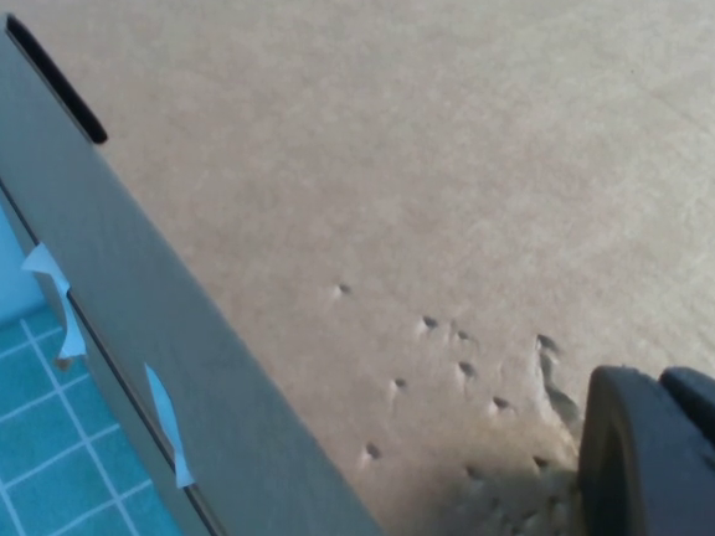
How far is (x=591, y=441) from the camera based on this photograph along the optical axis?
11.2 cm

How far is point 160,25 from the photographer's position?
16.9cm

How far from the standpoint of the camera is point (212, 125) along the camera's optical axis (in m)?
0.15

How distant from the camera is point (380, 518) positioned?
108 mm

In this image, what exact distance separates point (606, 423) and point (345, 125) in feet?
0.26

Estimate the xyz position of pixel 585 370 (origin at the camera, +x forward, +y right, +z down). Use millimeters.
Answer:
(123, 37, 17)

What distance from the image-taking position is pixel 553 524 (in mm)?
108

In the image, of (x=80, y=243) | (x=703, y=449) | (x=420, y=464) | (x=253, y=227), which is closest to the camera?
(x=703, y=449)

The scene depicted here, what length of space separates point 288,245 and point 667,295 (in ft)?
0.22

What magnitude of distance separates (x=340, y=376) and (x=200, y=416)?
0.08 meters

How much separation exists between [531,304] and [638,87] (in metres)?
0.07

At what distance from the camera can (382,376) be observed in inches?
4.75

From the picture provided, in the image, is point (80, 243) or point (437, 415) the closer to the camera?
point (437, 415)

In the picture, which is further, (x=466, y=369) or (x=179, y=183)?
(x=179, y=183)

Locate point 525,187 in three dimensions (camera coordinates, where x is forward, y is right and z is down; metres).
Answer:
(0.146, 0.033, -0.016)

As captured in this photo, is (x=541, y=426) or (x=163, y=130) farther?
(x=163, y=130)

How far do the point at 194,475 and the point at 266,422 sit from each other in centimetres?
12.4

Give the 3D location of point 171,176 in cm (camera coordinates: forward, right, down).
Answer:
(14.3, -3.5, -1.7)

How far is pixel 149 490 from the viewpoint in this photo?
15.39 inches

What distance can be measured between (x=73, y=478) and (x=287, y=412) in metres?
0.32

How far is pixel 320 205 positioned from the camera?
14.0 centimetres

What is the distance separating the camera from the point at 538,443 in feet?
0.38

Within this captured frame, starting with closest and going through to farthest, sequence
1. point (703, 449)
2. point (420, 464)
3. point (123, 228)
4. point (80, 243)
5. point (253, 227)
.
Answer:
point (703, 449) → point (420, 464) → point (253, 227) → point (123, 228) → point (80, 243)
